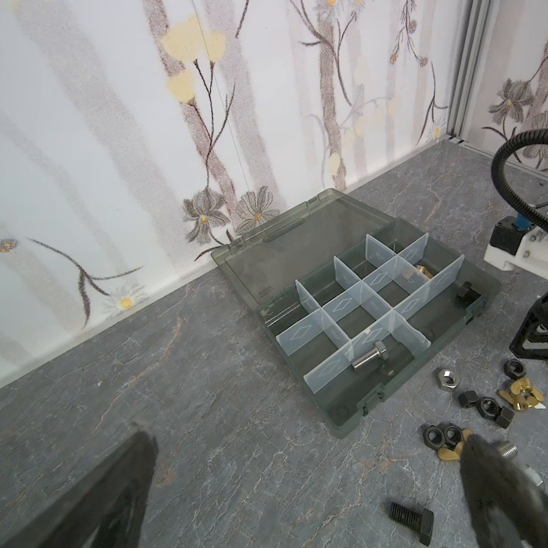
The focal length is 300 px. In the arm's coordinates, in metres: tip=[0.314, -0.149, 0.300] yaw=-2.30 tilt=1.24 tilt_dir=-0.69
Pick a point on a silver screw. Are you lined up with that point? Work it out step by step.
Silver screw: at (377, 352)
Spot straight below the gripper: (337, 541)
Offset right in the picture ≈ 0.068 m
Offset up in the picture ≈ 0.180 m
Picture right, in the arm's axes = (cos(yaw), sin(yaw)) = (cos(-2.30), sin(-2.30)) = (-0.666, -0.746)
Picture up, in the arm's axes = (-sin(yaw), cos(yaw)) = (0.746, -0.666)
Move = offset right × picture right + offset up × picture up = 0.068 × (-0.666, -0.746) + 0.180 × (0.746, -0.666) = (0.089, -0.171) m
Goal = tip + move = (0.314, -0.149) + (0.089, -0.171) = (0.403, -0.320) m
Distance to move = √(0.089² + (-0.171)²) = 0.193 m
Lined up (within 0.02 m)? 0.193 ≥ 0.02, so no
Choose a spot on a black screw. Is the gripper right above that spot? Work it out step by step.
Black screw: at (420, 522)
Spot straight below the gripper: (337, 541)
Offset right in the picture ≈ 0.082 m
Offset up in the picture ≈ 0.012 m
Picture right, in the arm's axes = (cos(yaw), sin(yaw)) = (cos(-2.30), sin(-2.30)) = (-0.666, -0.746)
Picture up, in the arm's axes = (-sin(yaw), cos(yaw)) = (0.746, -0.666)
Move = offset right × picture right + offset up × picture up = 0.082 × (-0.666, -0.746) + 0.012 × (0.746, -0.666) = (-0.046, -0.069) m
Goal = tip + move = (0.314, -0.149) + (-0.046, -0.069) = (0.268, -0.218) m
Distance to move = √((-0.046)² + (-0.069)²) = 0.083 m
Lined up (within 0.02 m)? 0.083 ≥ 0.02, so no
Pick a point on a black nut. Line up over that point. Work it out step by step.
Black nut: at (514, 368)
Spot straight below the gripper: (337, 541)
Offset right in the picture ≈ 0.241 m
Offset up in the picture ≈ 0.159 m
Picture right, in the arm's axes = (cos(yaw), sin(yaw)) = (cos(-2.30), sin(-2.30)) = (-0.666, -0.746)
Picture up, in the arm's axes = (-sin(yaw), cos(yaw)) = (0.746, -0.666)
Move = offset right × picture right + offset up × picture up = 0.241 × (-0.666, -0.746) + 0.159 × (0.746, -0.666) = (-0.042, -0.286) m
Goal = tip + move = (0.314, -0.149) + (-0.042, -0.286) = (0.272, -0.435) m
Distance to move = √((-0.042)² + (-0.286)²) = 0.289 m
Lined up before the move (within 0.02 m)? 0.289 ≥ 0.02, so no
